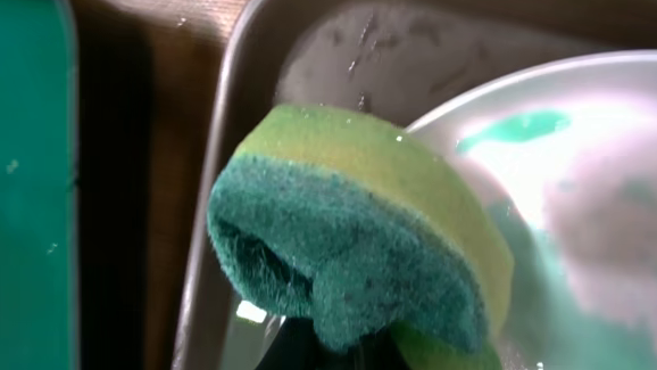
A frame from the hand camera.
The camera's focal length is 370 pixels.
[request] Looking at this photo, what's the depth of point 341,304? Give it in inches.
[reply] about 2.8 inches
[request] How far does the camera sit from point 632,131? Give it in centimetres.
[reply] about 10.2 centimetres
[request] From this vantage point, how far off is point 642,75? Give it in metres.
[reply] about 0.098 metres
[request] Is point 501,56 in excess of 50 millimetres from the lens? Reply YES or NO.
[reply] YES
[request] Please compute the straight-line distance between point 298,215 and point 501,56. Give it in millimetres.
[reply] about 84 millimetres
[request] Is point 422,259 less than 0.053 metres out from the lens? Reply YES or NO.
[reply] NO
